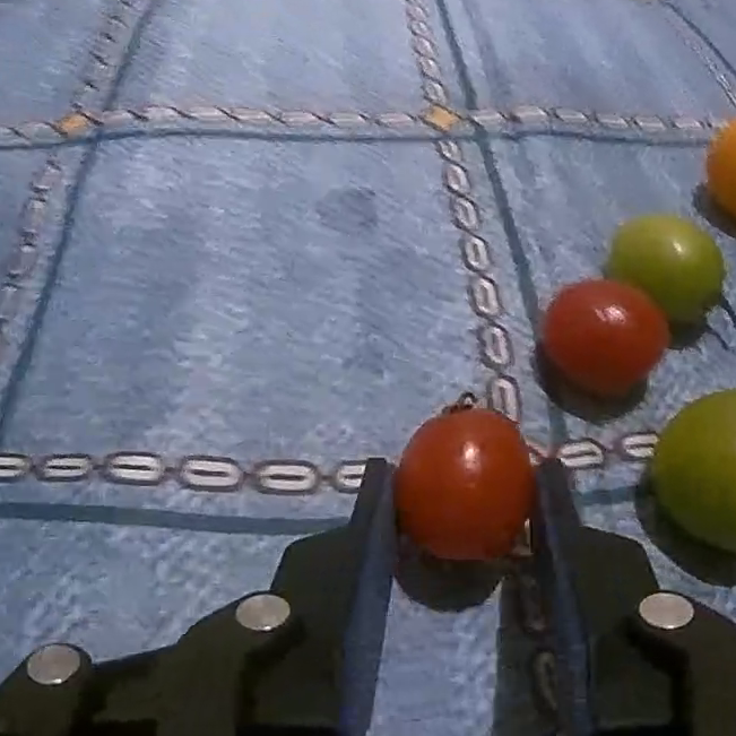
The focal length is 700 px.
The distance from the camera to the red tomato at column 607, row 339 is 0.148 metres.
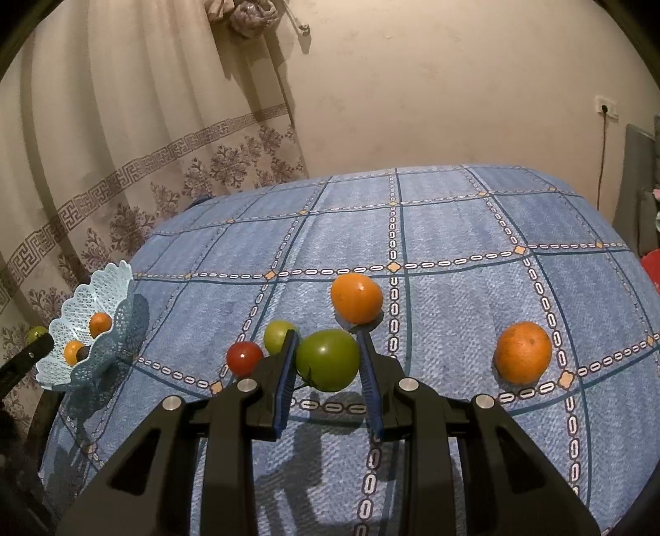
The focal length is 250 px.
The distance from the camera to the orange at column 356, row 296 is 0.177 metres.
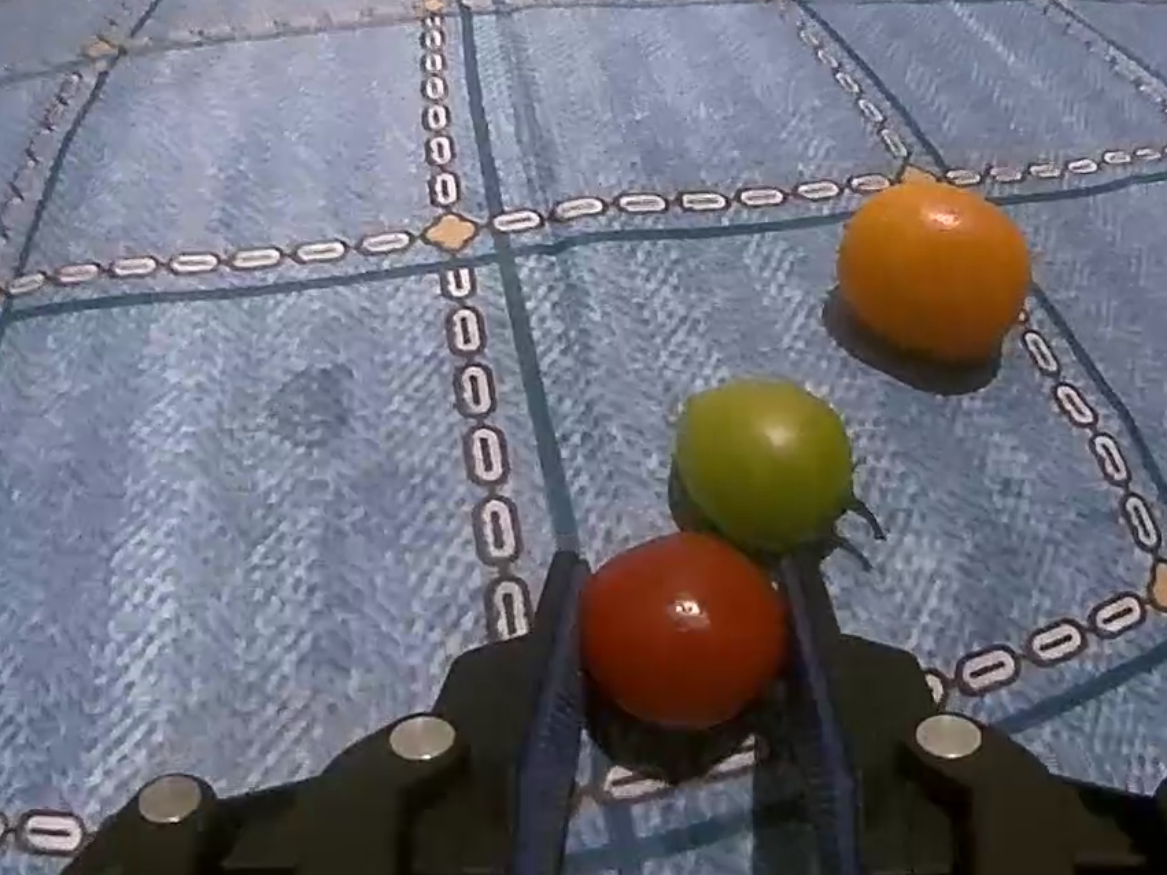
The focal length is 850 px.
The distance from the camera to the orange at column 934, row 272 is 0.163 metres.
